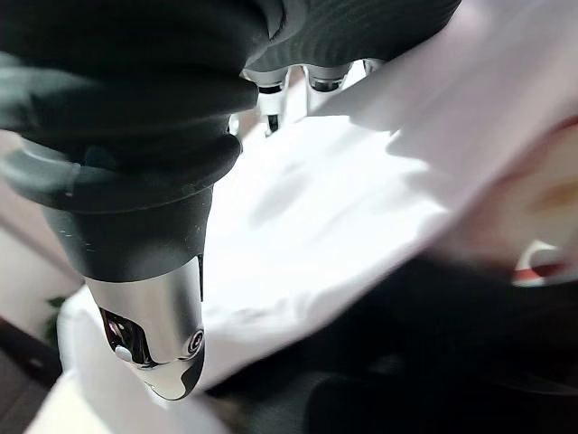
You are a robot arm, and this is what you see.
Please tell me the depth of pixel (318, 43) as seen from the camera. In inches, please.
3.3 in

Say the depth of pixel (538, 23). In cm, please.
10.2 cm

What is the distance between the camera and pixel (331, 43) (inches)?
3.3 in

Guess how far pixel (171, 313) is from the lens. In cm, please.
7.9 cm

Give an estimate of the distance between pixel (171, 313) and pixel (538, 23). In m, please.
0.160 m

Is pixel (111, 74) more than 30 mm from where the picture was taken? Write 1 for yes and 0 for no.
1

